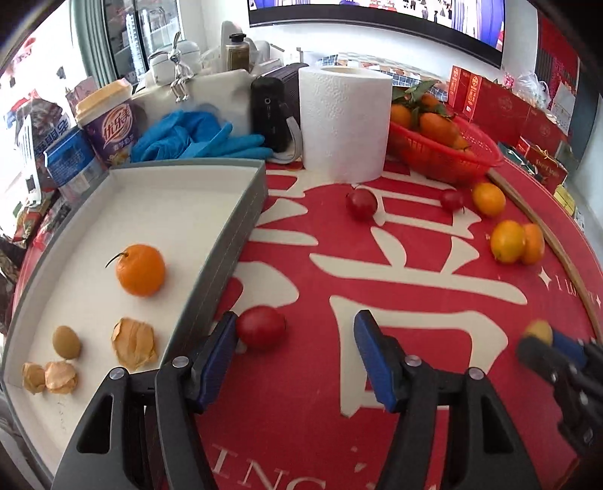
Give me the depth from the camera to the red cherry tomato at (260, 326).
0.107m
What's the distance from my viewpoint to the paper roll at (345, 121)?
0.153m
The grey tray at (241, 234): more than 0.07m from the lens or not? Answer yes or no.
Yes
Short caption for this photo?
A black robot gripper reaches over a cluttered table with small fruits and a tray.
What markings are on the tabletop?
Large white characters and lettering
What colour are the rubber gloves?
Blue
